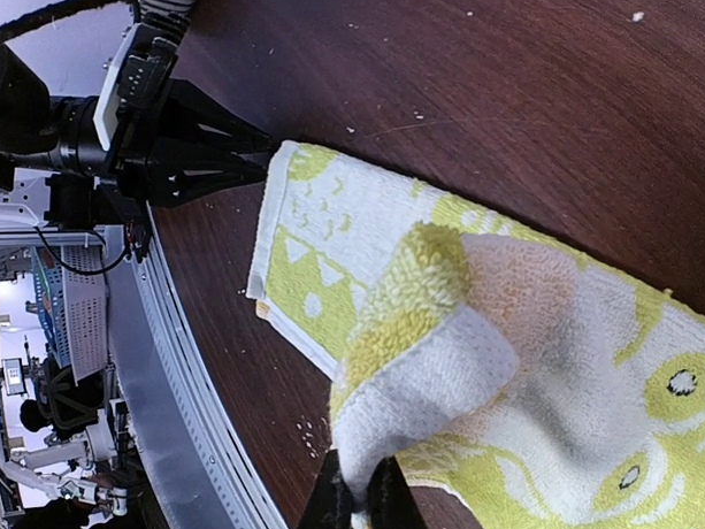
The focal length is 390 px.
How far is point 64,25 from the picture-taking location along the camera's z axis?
0.420m

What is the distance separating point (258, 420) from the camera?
307mm

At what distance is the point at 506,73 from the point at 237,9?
29.3cm

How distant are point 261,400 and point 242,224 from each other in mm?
143

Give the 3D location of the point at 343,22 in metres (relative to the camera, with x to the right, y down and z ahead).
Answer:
(-0.006, -0.152, 0.213)

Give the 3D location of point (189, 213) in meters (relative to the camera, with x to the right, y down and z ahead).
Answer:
(-0.171, -0.053, 0.382)

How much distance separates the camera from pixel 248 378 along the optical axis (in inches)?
12.22

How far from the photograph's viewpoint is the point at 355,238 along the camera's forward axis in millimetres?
206

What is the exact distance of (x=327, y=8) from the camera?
0.223 metres

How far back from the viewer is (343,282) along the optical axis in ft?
0.707

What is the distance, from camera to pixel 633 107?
0.363 feet

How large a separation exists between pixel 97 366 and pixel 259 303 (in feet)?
2.709

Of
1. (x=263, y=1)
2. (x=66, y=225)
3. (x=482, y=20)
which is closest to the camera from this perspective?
(x=482, y=20)

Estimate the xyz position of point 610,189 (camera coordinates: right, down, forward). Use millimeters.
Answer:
(96, -28, 121)

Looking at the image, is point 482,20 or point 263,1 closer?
point 482,20

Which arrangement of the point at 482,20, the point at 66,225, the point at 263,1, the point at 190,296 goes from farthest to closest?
the point at 66,225 → the point at 190,296 → the point at 263,1 → the point at 482,20

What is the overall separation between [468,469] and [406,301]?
10.5 cm

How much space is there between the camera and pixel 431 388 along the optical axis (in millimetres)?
84

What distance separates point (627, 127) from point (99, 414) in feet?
3.989

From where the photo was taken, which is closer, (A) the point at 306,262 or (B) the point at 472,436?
(B) the point at 472,436

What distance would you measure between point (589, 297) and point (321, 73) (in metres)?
0.201

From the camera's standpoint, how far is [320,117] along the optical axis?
0.757 feet
